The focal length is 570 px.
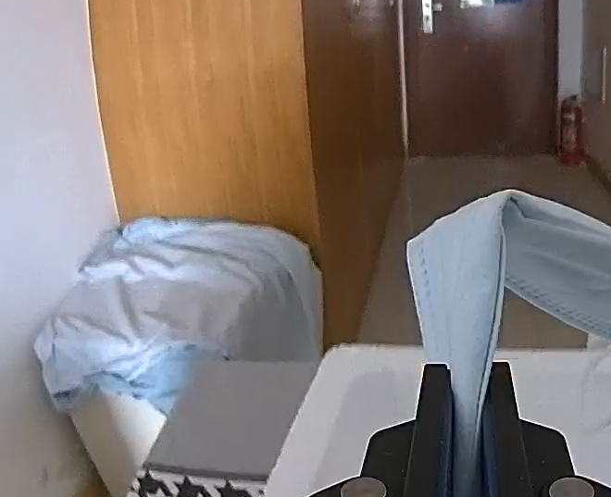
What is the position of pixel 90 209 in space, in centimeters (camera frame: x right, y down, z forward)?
(-58.1, -9.6, 144.4)

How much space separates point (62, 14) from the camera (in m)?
1.26

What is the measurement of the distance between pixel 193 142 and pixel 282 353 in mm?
575

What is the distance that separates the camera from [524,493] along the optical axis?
0.08m

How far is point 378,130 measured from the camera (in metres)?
2.56

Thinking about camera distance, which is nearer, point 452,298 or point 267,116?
point 452,298

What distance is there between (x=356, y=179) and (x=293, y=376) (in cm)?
153.1

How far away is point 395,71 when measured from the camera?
320.3cm

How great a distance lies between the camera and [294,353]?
52.79 inches

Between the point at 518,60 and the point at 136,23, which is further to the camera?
the point at 518,60

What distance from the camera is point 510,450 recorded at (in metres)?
0.09

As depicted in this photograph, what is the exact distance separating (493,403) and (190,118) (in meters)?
1.40

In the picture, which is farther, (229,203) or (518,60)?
(518,60)

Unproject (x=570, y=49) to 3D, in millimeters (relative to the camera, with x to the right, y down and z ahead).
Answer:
(1707, -1344, 3323)

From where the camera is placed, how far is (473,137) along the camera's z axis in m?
3.72

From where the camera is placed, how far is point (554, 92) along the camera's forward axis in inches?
136.27

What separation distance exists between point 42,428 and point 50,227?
0.46 m
